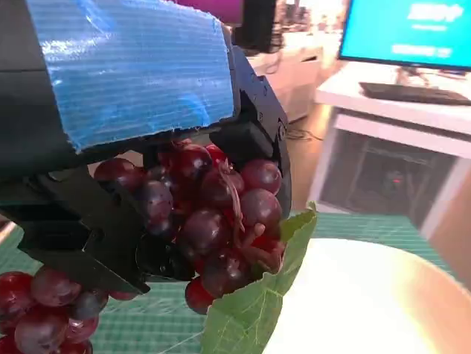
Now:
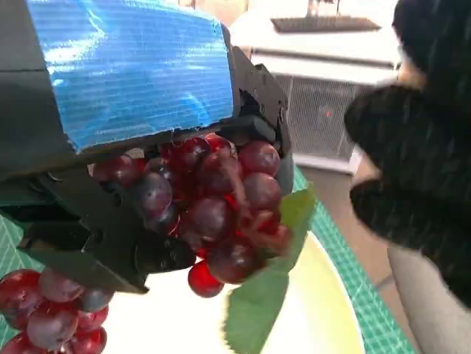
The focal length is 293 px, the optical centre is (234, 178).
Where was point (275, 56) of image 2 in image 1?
[360, 116]
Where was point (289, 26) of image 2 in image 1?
[378, 91]
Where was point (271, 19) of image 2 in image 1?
[360, 83]
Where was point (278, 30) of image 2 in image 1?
[367, 94]
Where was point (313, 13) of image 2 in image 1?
[402, 82]
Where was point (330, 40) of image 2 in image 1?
[420, 109]
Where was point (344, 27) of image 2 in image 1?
[434, 99]
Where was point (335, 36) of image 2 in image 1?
[425, 106]
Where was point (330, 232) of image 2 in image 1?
hidden
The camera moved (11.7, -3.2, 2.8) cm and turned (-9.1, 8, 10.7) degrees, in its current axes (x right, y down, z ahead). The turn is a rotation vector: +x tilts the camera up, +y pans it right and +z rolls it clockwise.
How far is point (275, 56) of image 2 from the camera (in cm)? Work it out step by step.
Match in image 1: (360, 116)
Lens distortion: small
Without the rotation = (360, 116) rotated by (9.1, -8, -10.7) degrees = (302, 50)
Disparity in x = 302 - 275 = 27 px
Pixels from centre = 302 - 234 = 68 px
Depth = (focal length * move right - pixels from centre * move ahead) / disparity = (293 * 11.7 - 68 * 2.8) / 27 = (3428.1 - 190.4) / 27 = 3237.7 / 27 = 119.9 cm
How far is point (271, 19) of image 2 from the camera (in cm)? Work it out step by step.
Match in image 1: (360, 83)
Lens distortion: small
Without the rotation = (360, 83) rotated by (9.1, -8, -10.7) degrees = (297, 15)
Disparity in x = 297 - 271 = 26 px
Pixels from centre = 297 - 234 = 63 px
Depth = (focal length * move right - pixels from centre * move ahead) / disparity = (293 * 11.7 - 63 * 2.8) / 26 = (3428.1 - 176.4) / 26 = 3251.7 / 26 = 125.1 cm
